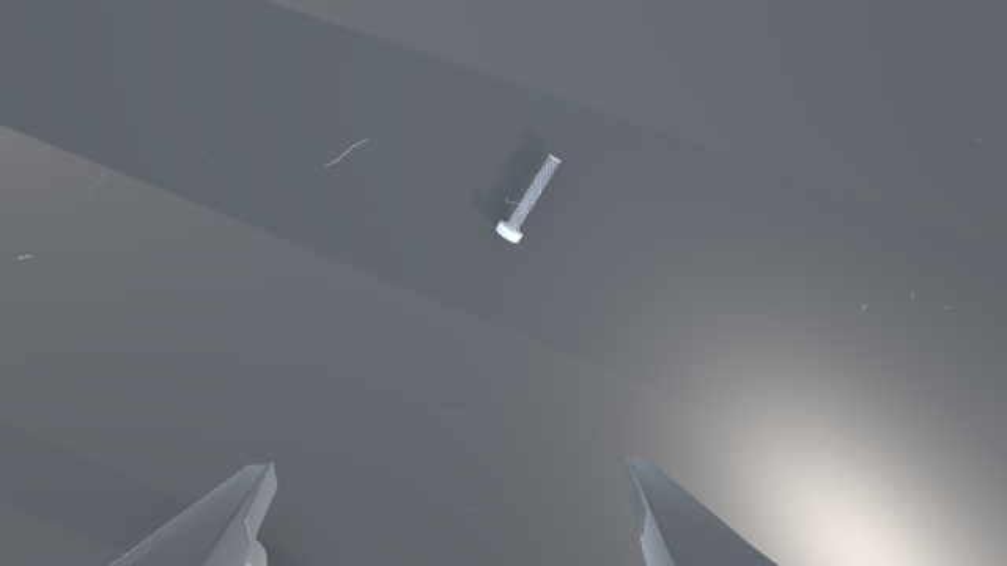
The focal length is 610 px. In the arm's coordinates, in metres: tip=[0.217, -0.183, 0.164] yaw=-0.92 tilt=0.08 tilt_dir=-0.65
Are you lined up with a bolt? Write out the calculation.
Bolt: pixel (527, 202)
Going straight down, the gripper lands at: (442, 269)
Offset right in the image ≈ 0.037 m
Offset up in the image ≈ 0.032 m
Image right, in the arm's axes = (cos(yaw), sin(yaw)) = (cos(-0.92), sin(-0.92)) = (0.606, -0.796)
Image up, in the arm's axes = (-sin(yaw), cos(yaw)) = (0.796, 0.606)
Move = offset right · image right + offset up · image up = 0.037 · (0.606, -0.796) + 0.032 · (0.796, 0.606) = (0.048, -0.010) m
Goal = tip + move = (0.217, -0.183) + (0.048, -0.010) = (0.265, -0.193) m
Length of the move = √(0.048² + (-0.010)²) = 0.049 m
Lined up (within 0.02 m)? 0.049 ≥ 0.02, so no
